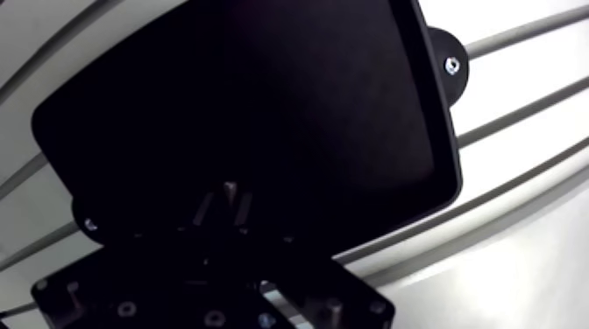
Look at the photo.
The Euclidean distance from the surface at (496,213) to the surface at (393,313) measures 6.5 inches.
From the lens, the surface at (61,79) is about 5.7 inches away.
The actual distance between the surface at (259,23) and the surface at (61,79) is close to 4.4 inches.
